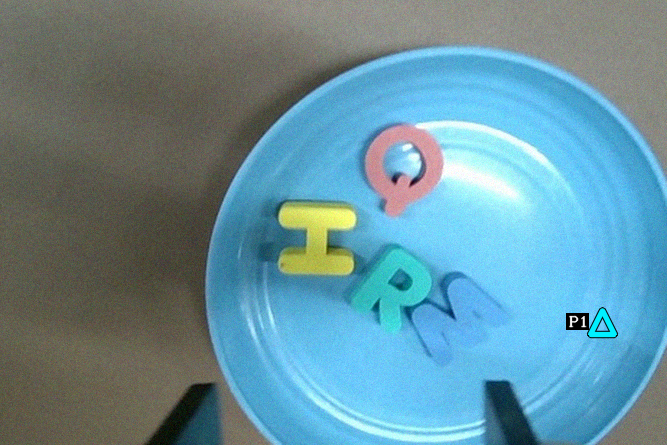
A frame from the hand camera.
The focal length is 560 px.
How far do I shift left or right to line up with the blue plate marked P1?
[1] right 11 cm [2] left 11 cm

1

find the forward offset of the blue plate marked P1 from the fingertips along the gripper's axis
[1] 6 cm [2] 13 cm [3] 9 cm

3

